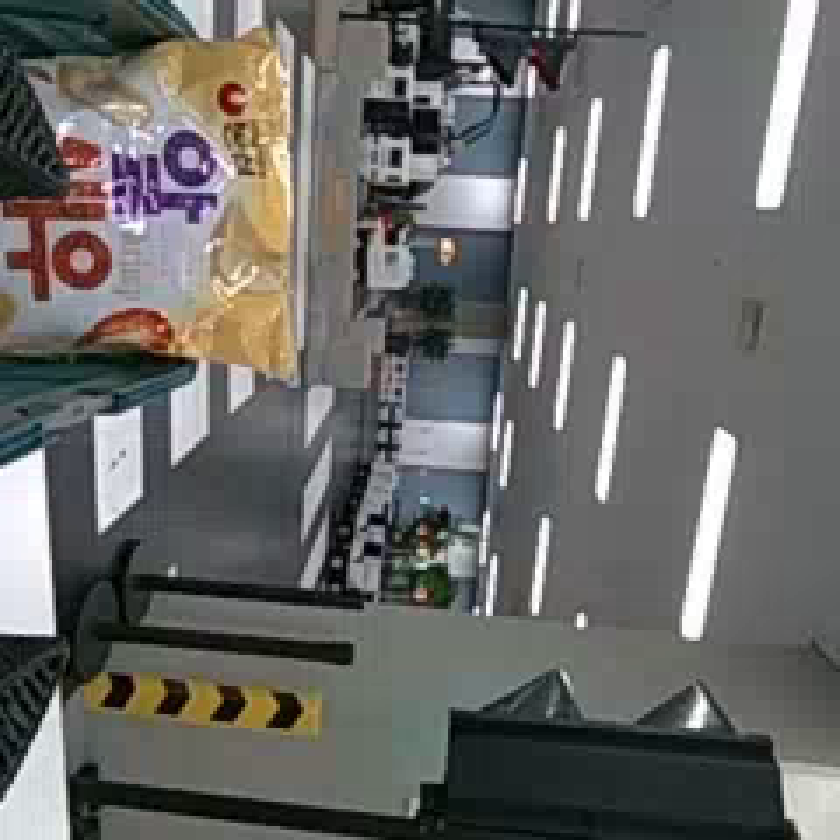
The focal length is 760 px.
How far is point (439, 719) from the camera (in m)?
2.468
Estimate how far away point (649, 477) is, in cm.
531.3
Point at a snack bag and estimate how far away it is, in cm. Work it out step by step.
Location: (134, 264)
Opposite edges: (68, 59), (75, 353)
Span in pixels = sqrt((75 - 68)^2 + (353 - 59)^2) = 294 px
True span: about 14.6 cm
Distance from the camera = focal length * true span / span in pixels = 760 * 14.6 / 294 = 37.7 cm
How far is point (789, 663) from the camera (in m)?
2.881
